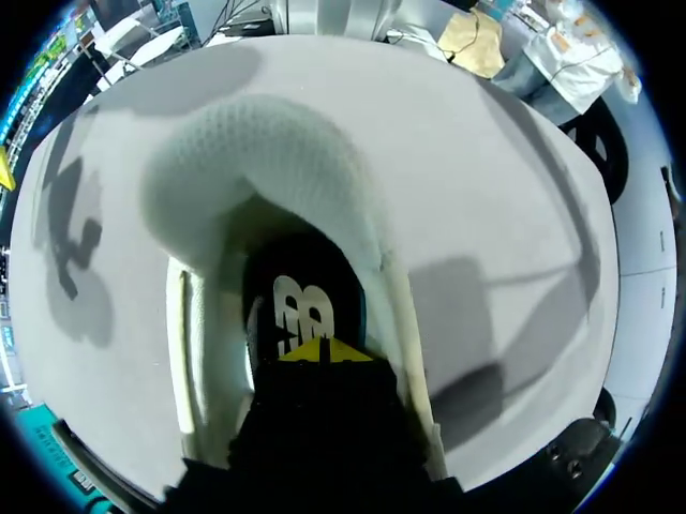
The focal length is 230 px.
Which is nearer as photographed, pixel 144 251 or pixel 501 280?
pixel 144 251

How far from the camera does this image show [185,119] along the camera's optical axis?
145 millimetres

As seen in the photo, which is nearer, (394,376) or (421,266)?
(394,376)

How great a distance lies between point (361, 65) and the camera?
172 millimetres

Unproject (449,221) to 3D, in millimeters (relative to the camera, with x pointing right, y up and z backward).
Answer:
(88, 27, -158)

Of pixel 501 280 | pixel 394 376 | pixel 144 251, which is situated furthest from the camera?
pixel 501 280

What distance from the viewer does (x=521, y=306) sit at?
157 mm

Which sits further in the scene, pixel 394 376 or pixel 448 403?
pixel 448 403

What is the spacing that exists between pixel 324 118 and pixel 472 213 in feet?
0.469

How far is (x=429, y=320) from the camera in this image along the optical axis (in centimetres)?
14.6

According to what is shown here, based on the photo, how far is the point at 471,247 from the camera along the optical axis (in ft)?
0.516

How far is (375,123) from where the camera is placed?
0.531ft

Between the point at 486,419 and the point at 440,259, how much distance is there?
172 millimetres

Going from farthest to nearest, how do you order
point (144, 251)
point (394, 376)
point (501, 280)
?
point (501, 280), point (144, 251), point (394, 376)

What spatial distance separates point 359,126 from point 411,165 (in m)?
0.051

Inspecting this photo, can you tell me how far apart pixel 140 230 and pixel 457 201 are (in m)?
0.256

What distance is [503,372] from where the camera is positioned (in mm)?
148

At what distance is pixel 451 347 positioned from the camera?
0.478 ft

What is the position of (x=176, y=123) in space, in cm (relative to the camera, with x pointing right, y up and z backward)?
(-14.7, 12.3, -14.4)

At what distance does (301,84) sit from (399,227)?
15.6cm

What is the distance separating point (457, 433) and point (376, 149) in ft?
0.841

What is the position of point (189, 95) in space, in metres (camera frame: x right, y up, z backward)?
(-0.147, 0.162, -0.149)

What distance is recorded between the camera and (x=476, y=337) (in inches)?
5.85
